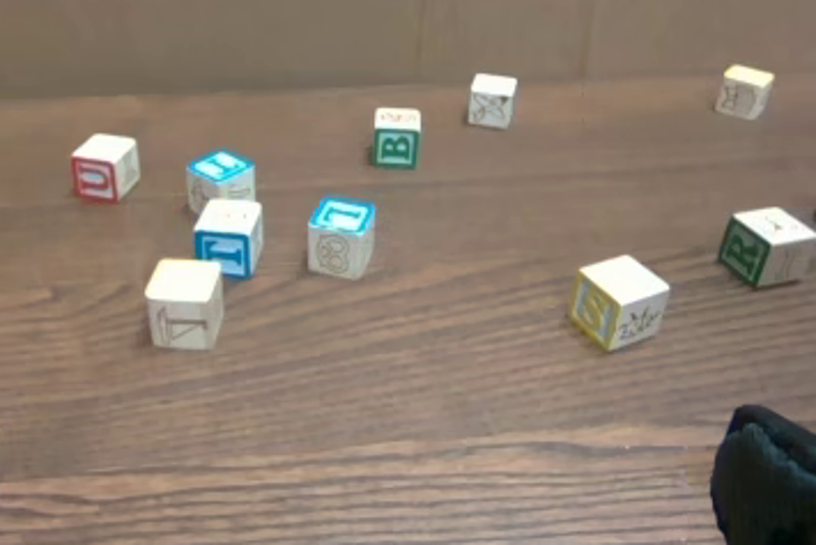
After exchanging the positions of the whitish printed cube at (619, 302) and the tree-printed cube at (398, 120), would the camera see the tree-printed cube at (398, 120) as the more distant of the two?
no
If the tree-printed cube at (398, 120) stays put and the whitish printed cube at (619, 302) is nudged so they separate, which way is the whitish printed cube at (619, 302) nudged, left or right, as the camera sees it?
right
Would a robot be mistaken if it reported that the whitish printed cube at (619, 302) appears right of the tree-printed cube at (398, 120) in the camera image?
no
